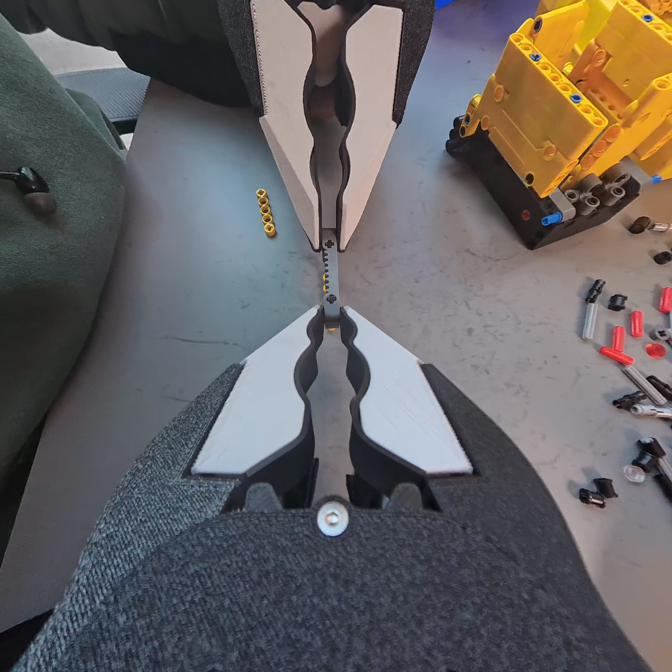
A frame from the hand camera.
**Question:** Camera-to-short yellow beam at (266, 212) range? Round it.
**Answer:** approximately 20 cm

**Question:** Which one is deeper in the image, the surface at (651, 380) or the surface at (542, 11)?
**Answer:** the surface at (542, 11)

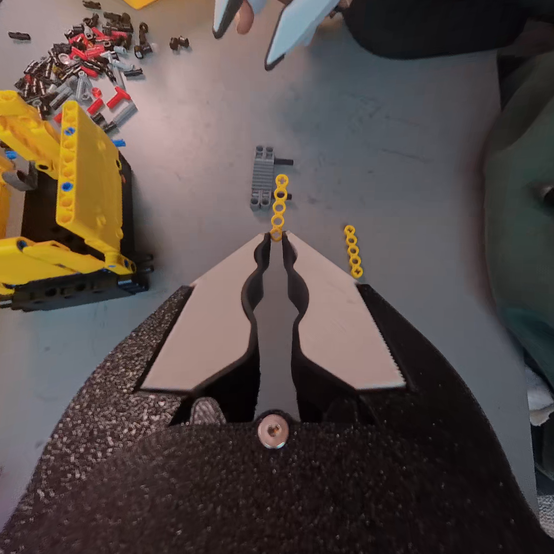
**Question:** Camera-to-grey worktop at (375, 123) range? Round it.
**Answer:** approximately 23 cm

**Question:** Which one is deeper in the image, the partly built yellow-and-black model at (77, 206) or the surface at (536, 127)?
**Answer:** the surface at (536, 127)

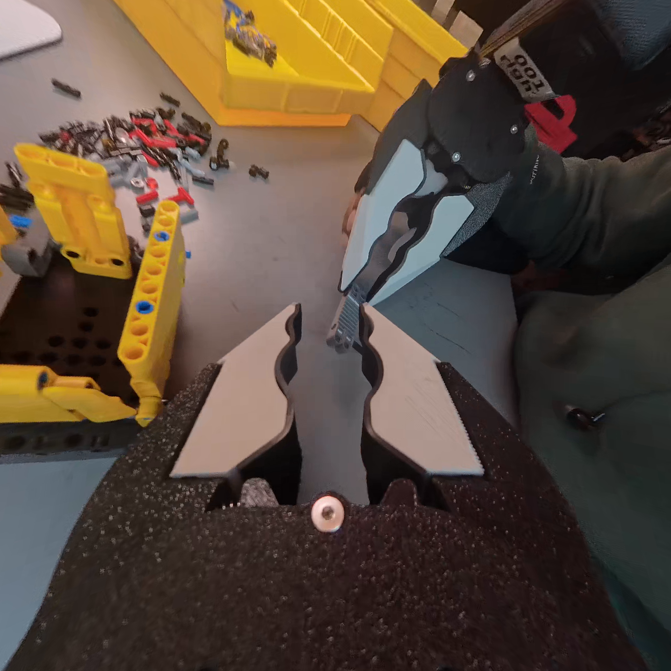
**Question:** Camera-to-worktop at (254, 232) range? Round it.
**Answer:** approximately 23 cm

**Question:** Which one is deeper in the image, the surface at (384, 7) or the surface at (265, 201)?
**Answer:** the surface at (384, 7)

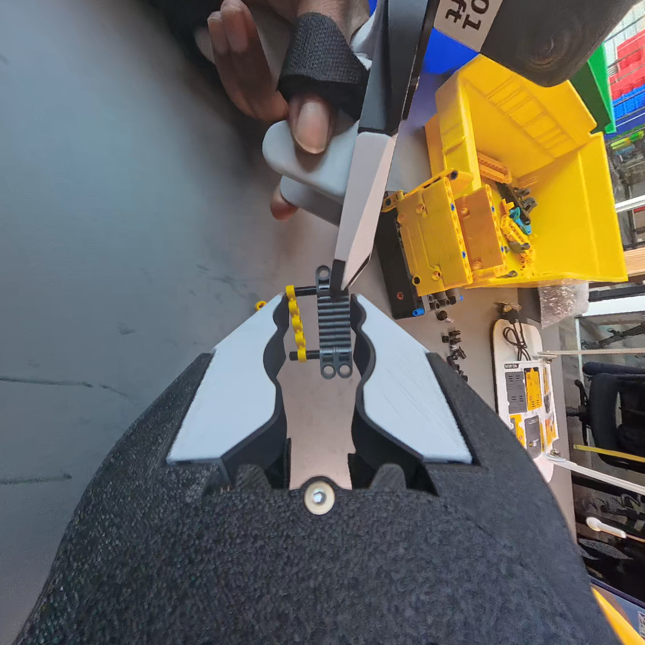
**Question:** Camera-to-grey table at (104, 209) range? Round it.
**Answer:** approximately 13 cm

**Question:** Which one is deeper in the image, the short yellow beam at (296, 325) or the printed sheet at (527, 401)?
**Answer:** the printed sheet

